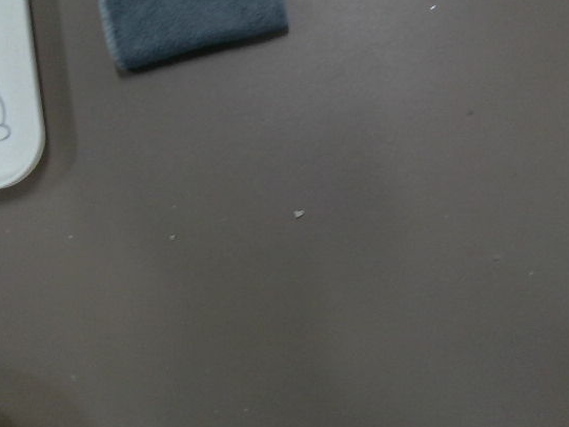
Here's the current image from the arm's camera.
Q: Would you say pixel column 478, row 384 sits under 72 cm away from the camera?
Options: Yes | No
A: Yes
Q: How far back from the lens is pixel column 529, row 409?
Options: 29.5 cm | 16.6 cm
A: 29.5 cm
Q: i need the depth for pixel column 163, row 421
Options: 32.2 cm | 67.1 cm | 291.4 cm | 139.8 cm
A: 32.2 cm
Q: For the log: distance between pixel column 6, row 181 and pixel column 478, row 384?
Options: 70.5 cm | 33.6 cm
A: 33.6 cm
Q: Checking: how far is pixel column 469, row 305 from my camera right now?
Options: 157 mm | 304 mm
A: 304 mm
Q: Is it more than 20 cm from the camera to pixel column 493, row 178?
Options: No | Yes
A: Yes
